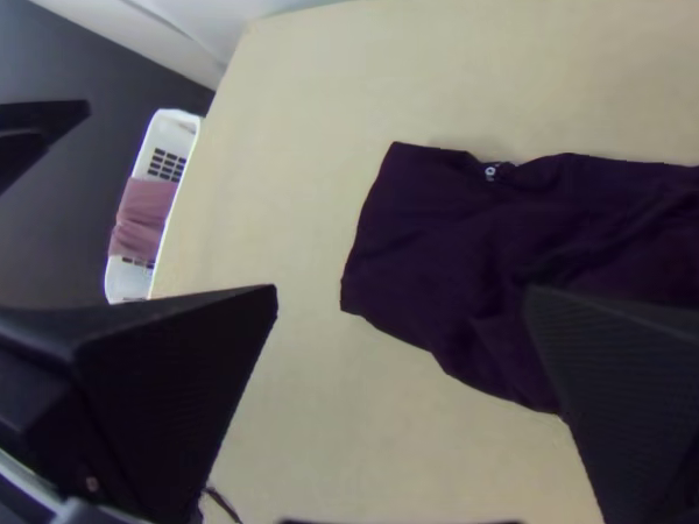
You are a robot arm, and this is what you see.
how far away is the point at [198, 87] from the camera in this shot
Answer in cm. Tell me briefly.
Answer: The point at [198, 87] sits about 152 cm away.
farther from camera: the point at [698, 282] or the point at [184, 426]? Tell me briefly.
Answer: The point at [698, 282] is deeper.
Quick one: depth of the point at [179, 77]? Answer in cm. Tell me briefly.
Answer: I'd estimate 145 cm.
Quick one: depth of the point at [92, 267]? Answer in cm. Tell me briefly.
Answer: That's 144 cm.
I want to know how far the point at [698, 282] is from the point at [179, 77]. Answer in cm. Tell me briefly.
Answer: It's about 176 cm.
which is nearer, the point at [313, 487] or the point at [120, 91]
Tell me briefly.
Answer: the point at [313, 487]
Now find how far the point at [120, 91] is from the point at [198, 87]. Answer in cm. Tell me briefly.
Answer: Approximately 36 cm.
